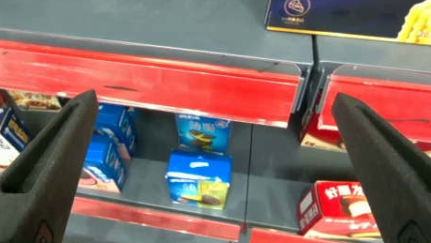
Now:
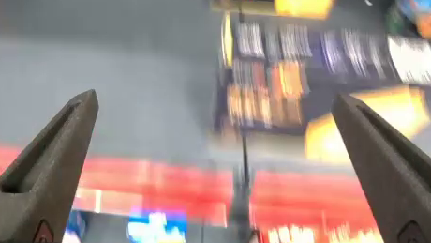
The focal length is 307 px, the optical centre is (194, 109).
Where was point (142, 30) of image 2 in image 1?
out of view
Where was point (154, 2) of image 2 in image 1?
out of view
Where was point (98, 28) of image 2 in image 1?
out of view
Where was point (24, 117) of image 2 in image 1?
[58, 10]
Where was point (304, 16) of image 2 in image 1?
out of view
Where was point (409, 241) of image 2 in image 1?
on the gripper
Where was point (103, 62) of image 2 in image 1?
out of view
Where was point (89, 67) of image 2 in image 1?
out of view
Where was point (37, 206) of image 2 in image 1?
on the gripper
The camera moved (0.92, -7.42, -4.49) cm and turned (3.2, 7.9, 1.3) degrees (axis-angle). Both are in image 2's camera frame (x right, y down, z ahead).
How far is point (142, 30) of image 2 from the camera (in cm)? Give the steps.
Same point in image 1: out of view, so can't triangulate
Estimated depth ≈ 37.4 cm
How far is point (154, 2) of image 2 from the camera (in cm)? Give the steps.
Same point in image 1: out of view, so can't triangulate
Estimated depth ≈ 40.9 cm
